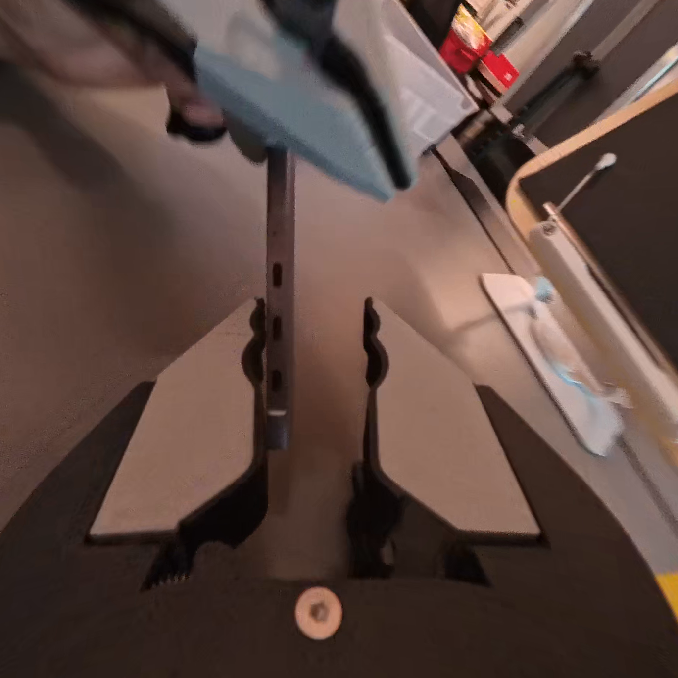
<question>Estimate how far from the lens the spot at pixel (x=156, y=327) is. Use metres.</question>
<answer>0.169 m</answer>
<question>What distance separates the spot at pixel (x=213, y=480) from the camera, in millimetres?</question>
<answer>69 mm</answer>
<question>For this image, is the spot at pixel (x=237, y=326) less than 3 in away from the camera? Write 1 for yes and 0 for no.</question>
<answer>0</answer>
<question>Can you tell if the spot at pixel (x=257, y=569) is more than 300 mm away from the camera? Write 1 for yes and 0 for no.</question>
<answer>0</answer>
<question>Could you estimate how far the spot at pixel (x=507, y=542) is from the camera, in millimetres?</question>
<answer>64 mm</answer>
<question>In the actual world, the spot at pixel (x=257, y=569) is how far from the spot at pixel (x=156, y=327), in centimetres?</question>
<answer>10.6 cm</answer>
